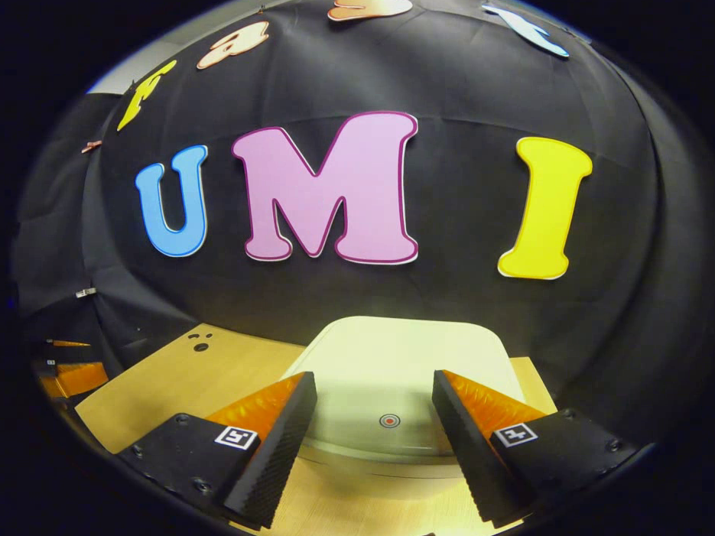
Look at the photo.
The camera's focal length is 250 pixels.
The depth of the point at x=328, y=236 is 43.2 centimetres.
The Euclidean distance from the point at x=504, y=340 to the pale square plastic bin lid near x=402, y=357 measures 42.0 centimetres.
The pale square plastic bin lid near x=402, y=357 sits 21.7 centimetres from the camera.
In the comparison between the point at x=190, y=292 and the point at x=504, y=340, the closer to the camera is the point at x=504, y=340.
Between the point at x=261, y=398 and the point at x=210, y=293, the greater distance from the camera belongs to the point at x=210, y=293.
